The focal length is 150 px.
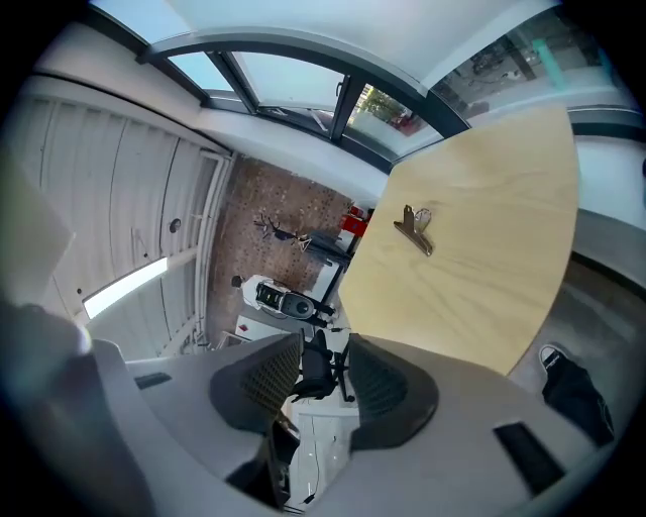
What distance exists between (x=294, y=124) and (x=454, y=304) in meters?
1.844

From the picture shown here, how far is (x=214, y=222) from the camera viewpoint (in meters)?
2.531

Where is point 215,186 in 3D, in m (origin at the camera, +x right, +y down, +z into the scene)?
(-1.781, -1.207, 2.058)

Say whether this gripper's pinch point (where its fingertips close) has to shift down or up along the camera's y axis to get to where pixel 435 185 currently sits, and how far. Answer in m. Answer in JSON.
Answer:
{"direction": "up", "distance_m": 0.240}

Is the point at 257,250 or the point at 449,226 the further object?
the point at 257,250

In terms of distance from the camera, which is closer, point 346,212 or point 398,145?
point 398,145

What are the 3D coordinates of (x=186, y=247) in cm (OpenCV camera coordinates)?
(-274.1, -23.6, 242.9)

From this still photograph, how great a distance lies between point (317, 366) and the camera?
1.186 metres

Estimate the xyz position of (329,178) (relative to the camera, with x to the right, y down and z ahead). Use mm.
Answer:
(70, -1034, 1802)

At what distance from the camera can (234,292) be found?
3.177 m

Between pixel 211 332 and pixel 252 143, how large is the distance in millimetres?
4692

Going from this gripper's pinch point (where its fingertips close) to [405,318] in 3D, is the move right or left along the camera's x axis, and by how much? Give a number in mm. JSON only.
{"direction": "right", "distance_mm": 176}

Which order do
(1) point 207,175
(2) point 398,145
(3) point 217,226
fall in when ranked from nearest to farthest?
1. (2) point 398,145
2. (1) point 207,175
3. (3) point 217,226

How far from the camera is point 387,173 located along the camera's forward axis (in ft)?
4.788

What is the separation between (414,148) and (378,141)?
1.359 feet

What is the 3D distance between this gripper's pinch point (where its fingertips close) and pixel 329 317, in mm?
2496

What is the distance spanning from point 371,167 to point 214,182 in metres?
2.357

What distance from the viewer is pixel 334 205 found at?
2.710 m

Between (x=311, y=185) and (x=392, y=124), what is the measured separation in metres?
1.814

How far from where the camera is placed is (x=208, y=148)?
5.946 feet

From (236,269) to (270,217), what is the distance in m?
1.342

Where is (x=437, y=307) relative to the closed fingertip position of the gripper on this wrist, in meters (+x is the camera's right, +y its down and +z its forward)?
(0.203, 0.030, 0.116)

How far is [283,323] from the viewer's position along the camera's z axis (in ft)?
9.626

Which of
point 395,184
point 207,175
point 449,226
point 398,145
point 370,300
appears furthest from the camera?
point 207,175

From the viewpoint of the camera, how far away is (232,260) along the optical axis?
2943 millimetres

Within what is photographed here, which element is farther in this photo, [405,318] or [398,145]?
[398,145]

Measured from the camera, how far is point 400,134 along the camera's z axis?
40.85 inches
